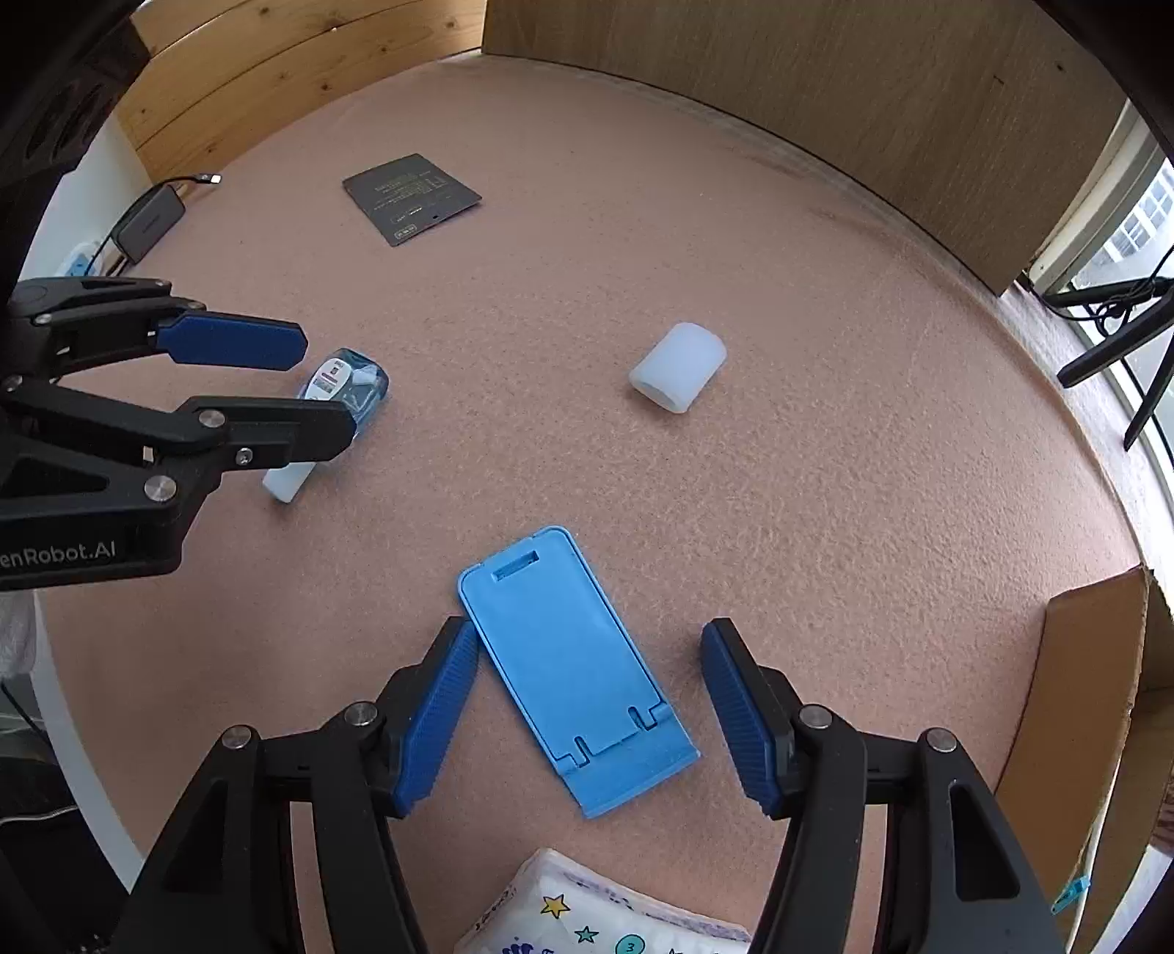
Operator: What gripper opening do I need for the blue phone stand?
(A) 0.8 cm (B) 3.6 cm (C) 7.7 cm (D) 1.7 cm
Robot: B
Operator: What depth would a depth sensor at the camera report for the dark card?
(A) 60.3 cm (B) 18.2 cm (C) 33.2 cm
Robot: B
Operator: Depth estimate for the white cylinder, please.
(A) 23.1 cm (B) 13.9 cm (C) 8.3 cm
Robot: B
